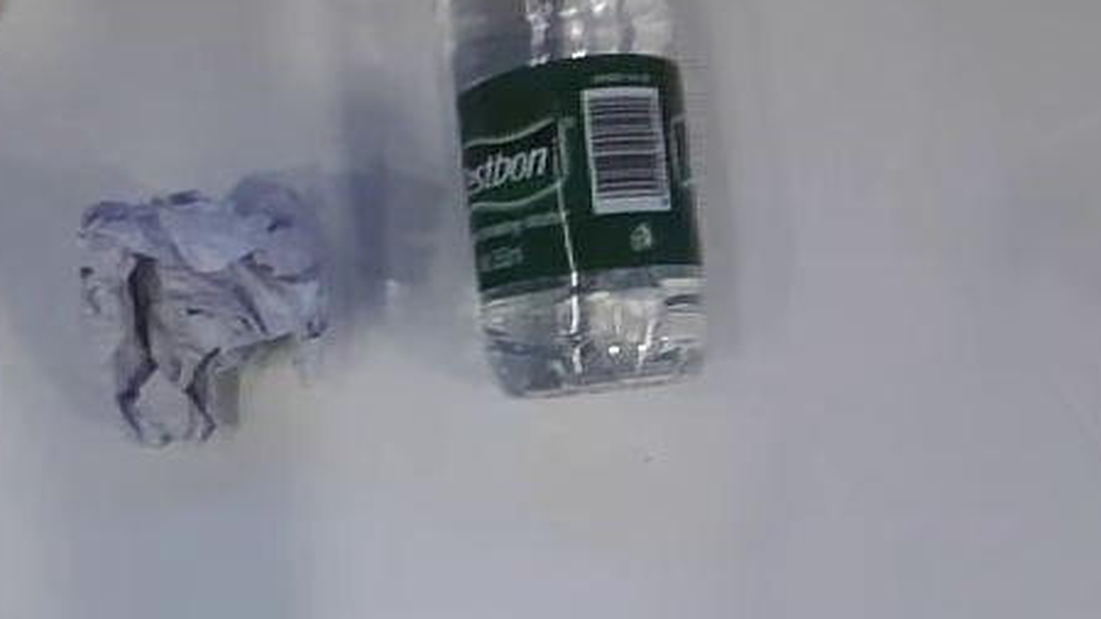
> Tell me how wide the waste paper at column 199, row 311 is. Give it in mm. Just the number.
60
